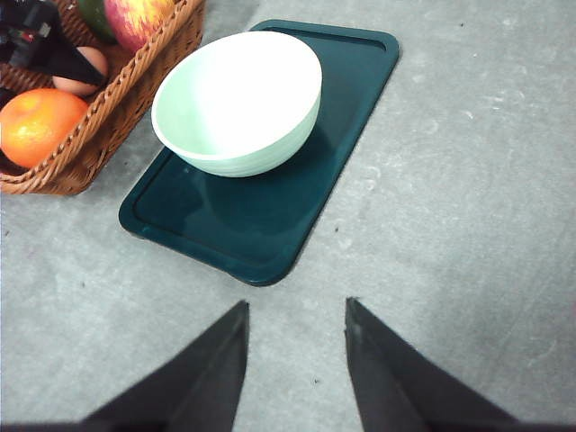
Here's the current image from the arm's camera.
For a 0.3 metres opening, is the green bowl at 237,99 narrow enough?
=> yes
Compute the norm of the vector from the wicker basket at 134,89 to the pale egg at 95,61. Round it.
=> 0.06 metres
